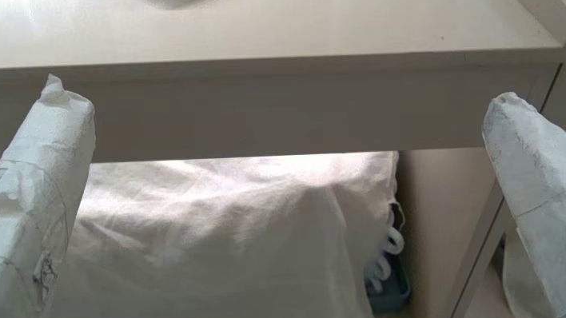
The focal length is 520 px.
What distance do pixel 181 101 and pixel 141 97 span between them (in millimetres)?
31

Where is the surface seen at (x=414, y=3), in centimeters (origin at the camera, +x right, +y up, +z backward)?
(11.0, 13.2, -44.0)

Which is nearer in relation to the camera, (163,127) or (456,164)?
(163,127)

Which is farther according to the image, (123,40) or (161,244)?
(161,244)

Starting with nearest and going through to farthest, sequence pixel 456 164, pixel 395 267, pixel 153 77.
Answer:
pixel 153 77 → pixel 456 164 → pixel 395 267

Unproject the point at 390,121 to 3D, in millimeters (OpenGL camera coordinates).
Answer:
(88, 31, -431)

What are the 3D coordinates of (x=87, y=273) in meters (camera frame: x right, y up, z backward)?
(-0.265, -0.155, -0.689)

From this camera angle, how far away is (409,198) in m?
0.734

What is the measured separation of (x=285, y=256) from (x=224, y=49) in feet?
1.222

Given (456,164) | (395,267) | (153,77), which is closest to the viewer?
(153,77)

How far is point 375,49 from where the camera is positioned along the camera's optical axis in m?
0.382

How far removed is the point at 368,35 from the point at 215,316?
0.469 meters

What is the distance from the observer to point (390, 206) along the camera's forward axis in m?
0.721

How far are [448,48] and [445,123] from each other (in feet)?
0.250

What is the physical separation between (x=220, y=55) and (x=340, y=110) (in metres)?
0.108

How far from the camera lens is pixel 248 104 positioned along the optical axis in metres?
0.400

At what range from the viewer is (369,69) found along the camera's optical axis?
1.265ft

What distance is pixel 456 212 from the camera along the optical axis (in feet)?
1.950

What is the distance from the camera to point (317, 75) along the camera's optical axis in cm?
38.8

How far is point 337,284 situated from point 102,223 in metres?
0.323

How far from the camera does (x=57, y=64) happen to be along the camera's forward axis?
0.361m

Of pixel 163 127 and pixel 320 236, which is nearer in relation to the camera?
pixel 163 127

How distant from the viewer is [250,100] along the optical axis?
15.66 inches
